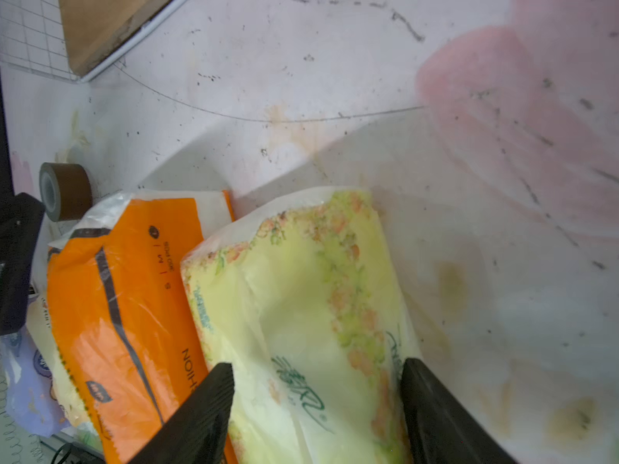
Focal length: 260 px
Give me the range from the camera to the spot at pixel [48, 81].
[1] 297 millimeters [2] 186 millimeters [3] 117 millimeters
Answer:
[1] 297 millimeters
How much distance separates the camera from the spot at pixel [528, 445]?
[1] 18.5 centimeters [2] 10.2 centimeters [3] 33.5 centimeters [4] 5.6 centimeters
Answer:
[2] 10.2 centimeters
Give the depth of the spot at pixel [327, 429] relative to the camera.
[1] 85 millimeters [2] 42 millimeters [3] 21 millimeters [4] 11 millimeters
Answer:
[1] 85 millimeters
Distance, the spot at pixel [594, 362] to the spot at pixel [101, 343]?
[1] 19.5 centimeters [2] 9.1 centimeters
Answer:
[1] 19.5 centimeters
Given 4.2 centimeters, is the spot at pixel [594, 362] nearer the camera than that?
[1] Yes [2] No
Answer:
[2] No
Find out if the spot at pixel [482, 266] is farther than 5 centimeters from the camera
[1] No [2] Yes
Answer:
[2] Yes
